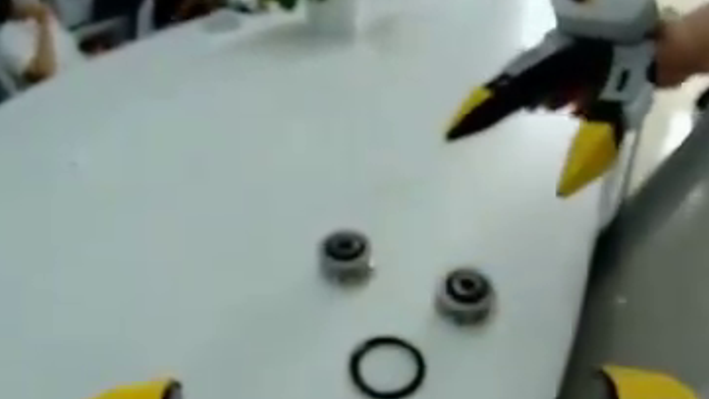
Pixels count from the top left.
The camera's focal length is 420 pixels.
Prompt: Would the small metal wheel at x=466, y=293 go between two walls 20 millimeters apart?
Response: No.

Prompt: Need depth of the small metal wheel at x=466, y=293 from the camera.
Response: 268 millimeters.

